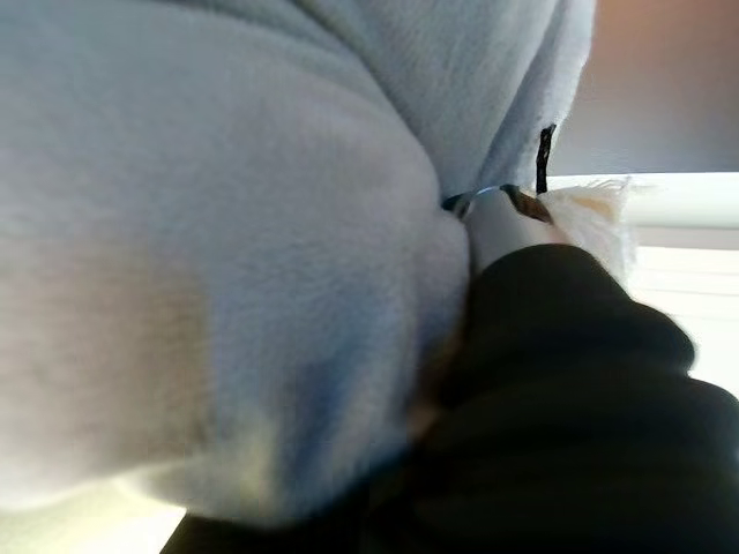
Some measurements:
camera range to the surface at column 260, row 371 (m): 0.058
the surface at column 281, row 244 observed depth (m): 0.060
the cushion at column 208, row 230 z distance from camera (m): 0.054
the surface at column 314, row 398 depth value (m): 0.061
